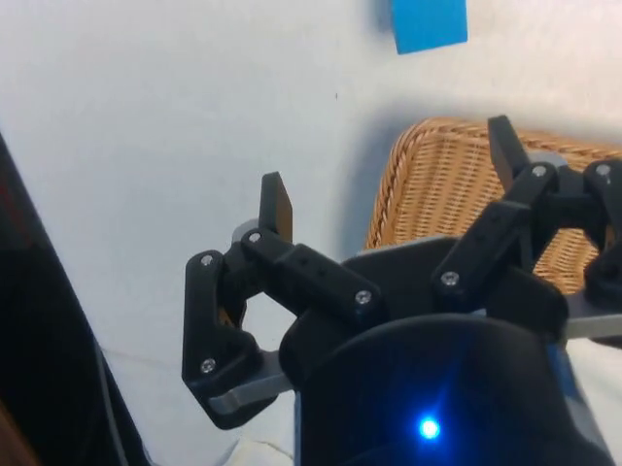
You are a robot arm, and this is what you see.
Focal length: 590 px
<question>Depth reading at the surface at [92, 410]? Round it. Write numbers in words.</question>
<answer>One hundred nineteen centimetres</answer>
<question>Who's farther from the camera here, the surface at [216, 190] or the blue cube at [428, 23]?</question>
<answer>The surface at [216, 190]</answer>
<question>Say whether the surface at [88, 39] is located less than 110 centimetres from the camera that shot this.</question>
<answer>Yes</answer>
